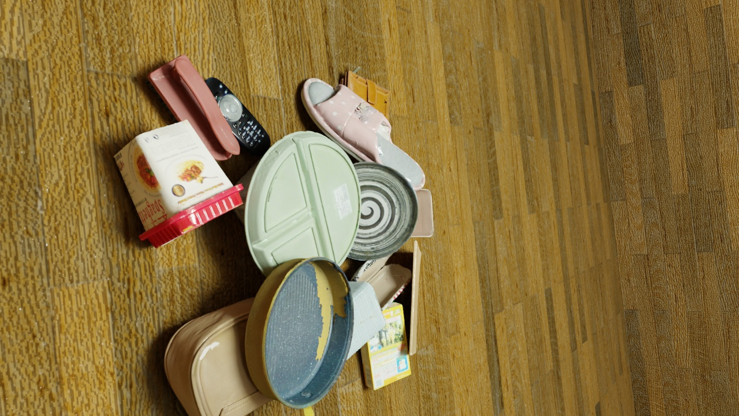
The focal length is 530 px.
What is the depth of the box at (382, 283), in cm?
97.7
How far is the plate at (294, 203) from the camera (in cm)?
76.6
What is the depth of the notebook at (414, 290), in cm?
104.8
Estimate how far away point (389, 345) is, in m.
0.957
